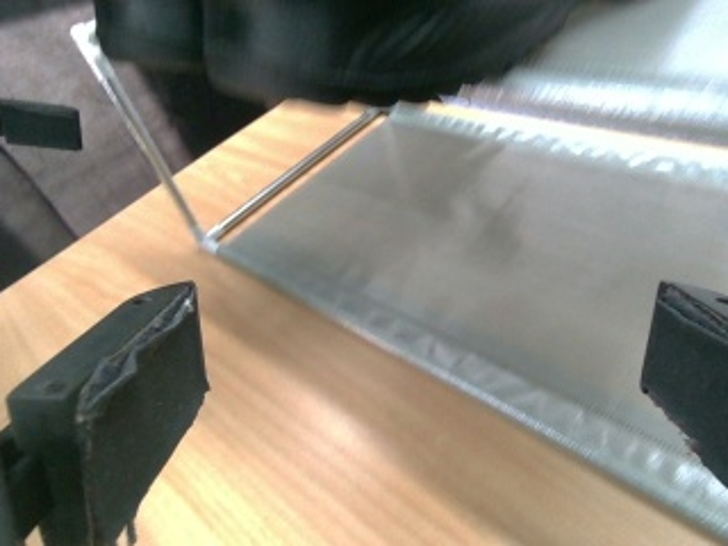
Operator: Please report the distance between the lens and the surface at column 167, row 326. Round it.
Robot: 8 centimetres.
Operator: Which is nearer to us in this shot, the surface at column 353, row 265 or the surface at column 196, row 187?
Robot: The surface at column 353, row 265.
Operator: Need depth of the surface at column 310, row 415 from the camera. Round it.
Robot: 31 centimetres.
